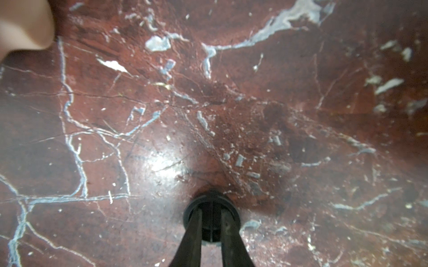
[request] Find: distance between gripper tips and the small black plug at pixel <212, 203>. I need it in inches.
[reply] 0.3 inches.
